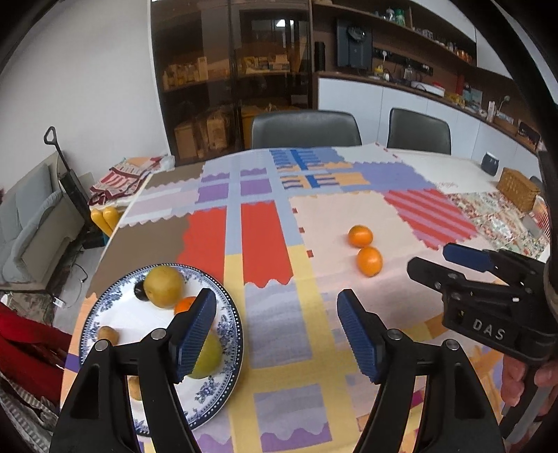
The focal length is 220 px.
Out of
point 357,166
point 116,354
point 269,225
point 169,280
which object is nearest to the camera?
point 116,354

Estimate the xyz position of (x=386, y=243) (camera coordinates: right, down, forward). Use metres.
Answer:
(0.163, 0.010, 0.288)

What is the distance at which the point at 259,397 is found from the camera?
152 millimetres

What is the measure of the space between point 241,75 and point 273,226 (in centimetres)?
99.5

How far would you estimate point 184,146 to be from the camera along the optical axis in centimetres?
110.9

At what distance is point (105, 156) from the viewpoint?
1.187m

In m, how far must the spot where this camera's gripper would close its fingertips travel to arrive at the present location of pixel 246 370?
0.103

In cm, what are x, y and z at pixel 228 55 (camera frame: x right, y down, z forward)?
(-24.1, -92.0, 77.3)

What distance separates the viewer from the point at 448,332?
17.2cm

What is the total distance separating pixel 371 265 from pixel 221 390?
20.6 centimetres

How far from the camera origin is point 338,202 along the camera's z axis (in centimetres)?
36.9

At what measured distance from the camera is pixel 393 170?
0.475 meters

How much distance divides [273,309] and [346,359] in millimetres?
94

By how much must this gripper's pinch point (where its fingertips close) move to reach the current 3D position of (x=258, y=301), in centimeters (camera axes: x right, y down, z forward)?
(-2.0, 3.7, 9.9)

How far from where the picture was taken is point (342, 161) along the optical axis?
0.510 meters

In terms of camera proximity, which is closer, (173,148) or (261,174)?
(261,174)

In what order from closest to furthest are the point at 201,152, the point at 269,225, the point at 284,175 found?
the point at 269,225 → the point at 284,175 → the point at 201,152

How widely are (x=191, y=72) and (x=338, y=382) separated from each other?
1355 millimetres

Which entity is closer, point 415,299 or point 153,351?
point 153,351

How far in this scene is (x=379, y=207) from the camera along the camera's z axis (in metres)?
0.355

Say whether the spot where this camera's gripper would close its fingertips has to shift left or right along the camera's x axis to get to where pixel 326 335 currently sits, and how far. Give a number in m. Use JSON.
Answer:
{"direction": "right", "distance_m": 0.050}

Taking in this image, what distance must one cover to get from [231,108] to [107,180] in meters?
0.903

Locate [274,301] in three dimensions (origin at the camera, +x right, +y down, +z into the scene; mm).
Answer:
(-3, 71, 229)

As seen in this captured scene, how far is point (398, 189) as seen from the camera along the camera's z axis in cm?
40.6

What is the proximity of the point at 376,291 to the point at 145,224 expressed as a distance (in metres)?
0.392

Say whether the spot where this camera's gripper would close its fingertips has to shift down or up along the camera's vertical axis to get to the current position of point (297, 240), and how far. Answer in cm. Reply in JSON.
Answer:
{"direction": "up", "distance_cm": 3.0}

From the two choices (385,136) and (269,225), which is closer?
(269,225)
